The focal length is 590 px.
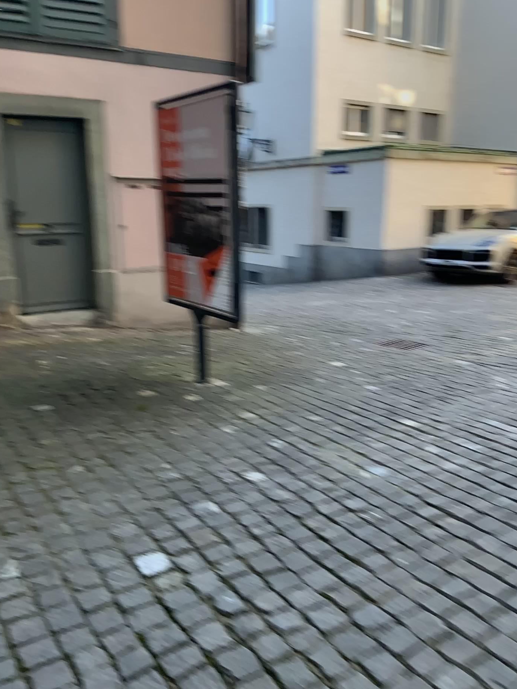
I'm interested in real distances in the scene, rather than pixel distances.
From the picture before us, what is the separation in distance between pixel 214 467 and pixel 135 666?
1.22 metres

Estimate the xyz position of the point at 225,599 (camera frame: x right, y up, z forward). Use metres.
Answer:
(-0.10, -0.79, 1.84)

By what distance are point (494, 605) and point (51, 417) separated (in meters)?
2.42

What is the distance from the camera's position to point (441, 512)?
2427 millimetres

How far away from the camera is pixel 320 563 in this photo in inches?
80.7

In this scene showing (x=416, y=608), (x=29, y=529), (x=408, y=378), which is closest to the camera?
(x=416, y=608)

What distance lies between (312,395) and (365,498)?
1.47 meters

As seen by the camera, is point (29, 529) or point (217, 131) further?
point (217, 131)

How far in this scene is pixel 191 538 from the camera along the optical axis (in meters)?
2.17

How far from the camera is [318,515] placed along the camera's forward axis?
237cm

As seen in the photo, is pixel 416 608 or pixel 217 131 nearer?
pixel 416 608

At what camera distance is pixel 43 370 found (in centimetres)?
424

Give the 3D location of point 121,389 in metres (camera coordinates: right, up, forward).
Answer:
(-0.88, -0.29, 3.86)

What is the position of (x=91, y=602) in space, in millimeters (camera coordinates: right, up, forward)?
(-508, -783, 1814)

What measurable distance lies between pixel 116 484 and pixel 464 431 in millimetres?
1948

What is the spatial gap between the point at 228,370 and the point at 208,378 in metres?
0.30

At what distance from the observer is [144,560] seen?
202 centimetres

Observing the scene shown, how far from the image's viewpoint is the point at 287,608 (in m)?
1.81

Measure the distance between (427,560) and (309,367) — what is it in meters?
2.70

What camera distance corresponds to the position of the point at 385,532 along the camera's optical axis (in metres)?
2.27

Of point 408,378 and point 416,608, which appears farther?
point 408,378

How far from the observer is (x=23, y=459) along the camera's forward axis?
2.76 meters

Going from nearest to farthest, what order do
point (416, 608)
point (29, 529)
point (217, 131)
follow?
point (416, 608)
point (29, 529)
point (217, 131)
